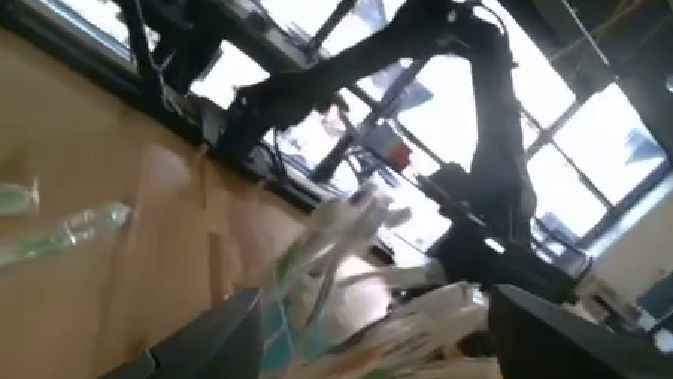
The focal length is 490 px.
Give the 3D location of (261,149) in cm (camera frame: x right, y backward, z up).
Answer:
(-12.5, -82.1, 6.5)

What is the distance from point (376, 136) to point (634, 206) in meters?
3.671

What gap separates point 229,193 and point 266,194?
0.104 metres

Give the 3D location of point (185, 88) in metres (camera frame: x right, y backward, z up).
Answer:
(-0.343, -1.116, 0.228)

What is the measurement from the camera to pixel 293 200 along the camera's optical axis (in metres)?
0.822

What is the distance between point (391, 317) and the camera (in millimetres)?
339

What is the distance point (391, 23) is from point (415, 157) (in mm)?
2210

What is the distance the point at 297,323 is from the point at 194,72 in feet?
2.905

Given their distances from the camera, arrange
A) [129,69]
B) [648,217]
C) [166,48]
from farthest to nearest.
[648,217] > [166,48] > [129,69]

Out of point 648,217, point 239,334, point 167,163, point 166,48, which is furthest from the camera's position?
point 648,217

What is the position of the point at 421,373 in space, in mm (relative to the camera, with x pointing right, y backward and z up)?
(58, -324, -127)

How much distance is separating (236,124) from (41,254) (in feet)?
1.416

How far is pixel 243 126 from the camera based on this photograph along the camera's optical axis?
2.466ft

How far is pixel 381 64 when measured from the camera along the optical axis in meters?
0.654

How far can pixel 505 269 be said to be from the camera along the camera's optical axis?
1.491 feet

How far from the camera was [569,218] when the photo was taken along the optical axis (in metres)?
4.795

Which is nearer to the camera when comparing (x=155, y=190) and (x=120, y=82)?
(x=155, y=190)

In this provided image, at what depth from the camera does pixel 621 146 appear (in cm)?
458.6

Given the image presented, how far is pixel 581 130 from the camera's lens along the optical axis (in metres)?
4.432

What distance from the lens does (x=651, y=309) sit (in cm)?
334.2

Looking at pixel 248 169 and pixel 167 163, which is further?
pixel 248 169

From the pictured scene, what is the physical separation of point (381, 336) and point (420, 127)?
12.372 ft

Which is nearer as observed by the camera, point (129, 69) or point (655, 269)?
point (129, 69)
